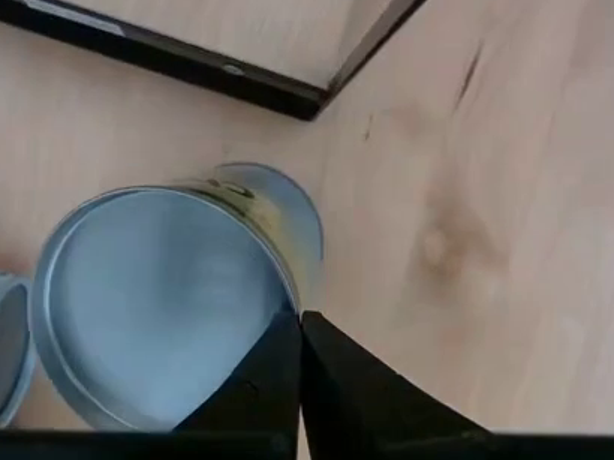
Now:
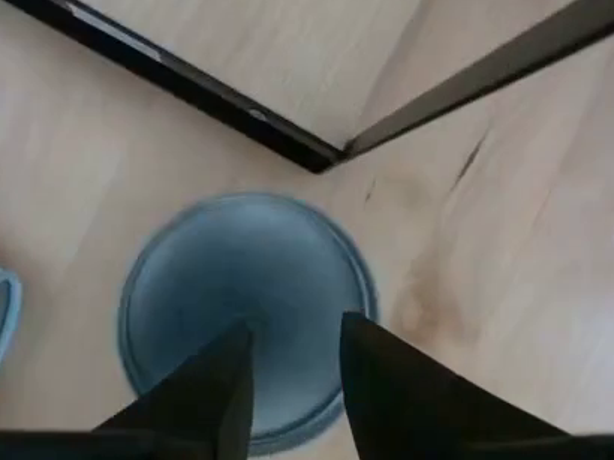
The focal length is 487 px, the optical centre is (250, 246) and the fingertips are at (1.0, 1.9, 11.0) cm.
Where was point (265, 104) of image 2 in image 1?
[239, 57]
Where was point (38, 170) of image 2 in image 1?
[31, 171]
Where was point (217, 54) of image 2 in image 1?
[179, 16]
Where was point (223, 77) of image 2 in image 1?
[191, 38]
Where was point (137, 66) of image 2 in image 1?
[108, 49]
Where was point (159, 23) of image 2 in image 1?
out of view
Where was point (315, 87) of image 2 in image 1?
[287, 29]
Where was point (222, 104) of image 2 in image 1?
[194, 66]
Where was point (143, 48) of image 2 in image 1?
[102, 25]
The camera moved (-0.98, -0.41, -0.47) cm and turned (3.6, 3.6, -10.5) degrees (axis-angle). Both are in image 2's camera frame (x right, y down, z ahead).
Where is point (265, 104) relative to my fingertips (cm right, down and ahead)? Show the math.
Same point in image 1: (239, 57)
Lens distortion: small
With the camera's turn undone = (239, 57) rotated by (-3.6, -3.6, 10.5) degrees = (240, 89)
Parallax in x = 240 − 265 = -25 px
Pixels from centre = 240 − 250 = -10 px
Depth = (focal length × move right − pixels from centre × move ahead) ÷ parallax = (487 × (-0.98) − (-10) × (-0.47)) ÷ (-25) = (-477.26 − 4.7) ÷ (-25) = -481.96 ÷ (-25) = 19.3 cm
Right of the camera = (x − centre x) × depth ÷ focal length = (265 − 250) × 19.3 ÷ 487 = 0.6 cm
Down from the camera = (y − centre y) × depth ÷ focal length = (104 − 246) × 19.3 ÷ 487 = -5.6 cm
From the fingertips = (right, down, depth) − fingertips = (0.6, -5.6, 19.3) − (1.0, 1.9, 11.0) = (-0.4, -7.5, 8.3) cm
Between the fingers? no
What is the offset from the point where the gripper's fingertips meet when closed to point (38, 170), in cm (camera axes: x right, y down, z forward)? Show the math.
Same point in image 1: (31, 171)
Lens distortion: small
With the camera's turn undone = (31, 171) rotated by (-3.6, -3.6, 10.5) degrees = (11, 158)
Parallax in x = 11 − 38 = -27 px
Pixels from centre = 11 − 250 = -239 px
Depth = (focal length × move right − pixels from centre × move ahead) ÷ parallax = (487 × (-0.98) − (-239) × (-0.47)) ÷ (-27) = (-477.26 − 112.33) ÷ (-27) = -589.59 ÷ (-27) = 21.8 cm
Right of the camera = (x − centre x) × depth ÷ focal length = (38 − 250) × 21.8 ÷ 487 = -9.5 cm
Down from the camera = (y − centre y) × depth ÷ focal length = (170 − 246) × 21.8 ÷ 487 = -3.4 cm
From the fingertips = (right, down, depth) − fingertips = (-9.5, -3.4, 21.8) − (1.0, 1.9, 11.0) = (-10.5, -5.3, 10.8) cm
Between the fingers? no
